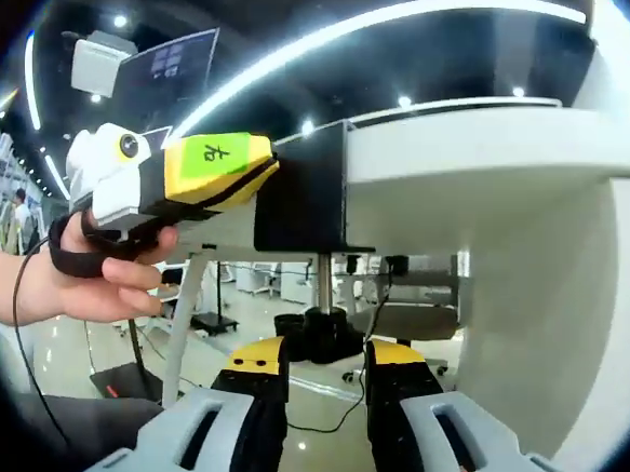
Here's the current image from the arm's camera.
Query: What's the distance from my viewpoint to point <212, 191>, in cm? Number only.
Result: 9
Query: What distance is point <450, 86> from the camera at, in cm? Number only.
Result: 212
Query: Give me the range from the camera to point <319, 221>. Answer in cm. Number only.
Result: 9
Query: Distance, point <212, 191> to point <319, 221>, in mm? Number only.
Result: 51
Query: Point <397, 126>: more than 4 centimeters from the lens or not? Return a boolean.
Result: True
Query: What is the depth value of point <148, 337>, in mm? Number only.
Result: 1173
